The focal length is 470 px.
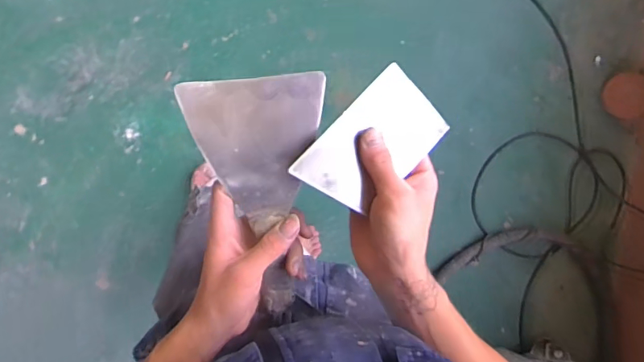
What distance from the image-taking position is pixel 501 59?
1.520 meters

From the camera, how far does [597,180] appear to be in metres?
1.514

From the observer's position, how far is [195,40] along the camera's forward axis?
4.779ft

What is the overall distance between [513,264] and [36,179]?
58.10 inches

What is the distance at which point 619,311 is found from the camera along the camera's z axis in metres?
1.451

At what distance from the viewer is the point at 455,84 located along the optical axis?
1522 mm

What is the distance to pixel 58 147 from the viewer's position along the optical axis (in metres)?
1.414

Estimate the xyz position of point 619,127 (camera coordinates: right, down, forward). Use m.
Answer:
(0.953, -0.172, 1.507)

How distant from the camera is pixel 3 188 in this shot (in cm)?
140.0

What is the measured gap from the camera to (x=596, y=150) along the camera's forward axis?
4.986ft

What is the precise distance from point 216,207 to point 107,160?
1170 mm

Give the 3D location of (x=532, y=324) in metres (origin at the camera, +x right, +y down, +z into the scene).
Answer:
(0.675, 0.461, 1.507)

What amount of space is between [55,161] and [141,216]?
306 mm

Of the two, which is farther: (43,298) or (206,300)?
(43,298)

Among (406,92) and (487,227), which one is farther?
(487,227)

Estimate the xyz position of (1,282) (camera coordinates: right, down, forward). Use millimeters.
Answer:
(-955, 303, 1399)

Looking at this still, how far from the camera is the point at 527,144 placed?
1515mm

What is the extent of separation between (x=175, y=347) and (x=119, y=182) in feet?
3.793

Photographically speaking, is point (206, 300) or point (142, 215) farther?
point (142, 215)

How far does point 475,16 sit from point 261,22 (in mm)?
686

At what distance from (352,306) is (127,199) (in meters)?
1.067
